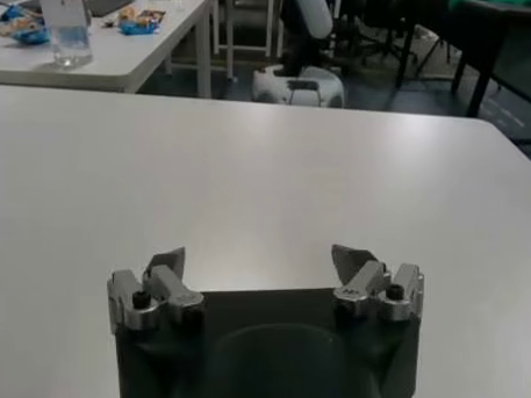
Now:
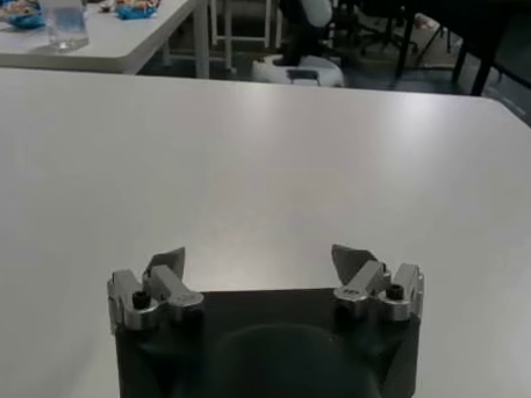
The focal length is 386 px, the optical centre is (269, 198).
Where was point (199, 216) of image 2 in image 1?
[197, 240]
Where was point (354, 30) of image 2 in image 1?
[355, 41]
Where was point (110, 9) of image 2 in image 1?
[114, 24]
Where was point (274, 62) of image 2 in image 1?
[275, 72]
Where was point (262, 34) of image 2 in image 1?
[263, 43]
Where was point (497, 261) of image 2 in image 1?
[485, 288]
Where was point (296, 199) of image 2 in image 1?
[292, 223]
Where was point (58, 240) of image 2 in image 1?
[61, 264]
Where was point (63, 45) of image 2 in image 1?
[67, 63]
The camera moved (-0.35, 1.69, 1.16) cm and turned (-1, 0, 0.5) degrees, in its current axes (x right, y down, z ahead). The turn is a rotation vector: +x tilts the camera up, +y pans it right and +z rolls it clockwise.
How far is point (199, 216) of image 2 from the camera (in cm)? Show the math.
Match in image 1: (197, 240)
Lens distortion: small
With the camera's turn undone = (197, 240) rotated by (1, 0, -0.5) degrees = (197, 234)
Shift in y = 234 - 216 = 18 px
Pixels from centre = 234 - 198 = 36 px
Depth = (focal length * move down - pixels from centre * move ahead) / shift = (386 * 1.69 - 36 * 1.16) / 18 = (652.34 - 41.76) / 18 = 610.58 / 18 = 33.9 cm
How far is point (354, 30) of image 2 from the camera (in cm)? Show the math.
Match in image 1: (355, 41)
Lens distortion: small
With the camera's turn undone = (355, 41) rotated by (1, 0, -0.5) degrees = (354, 32)
Shift in y = 32 - 30 = 2 px, too small to triangulate
Estimated depth ≈ 353.1 cm
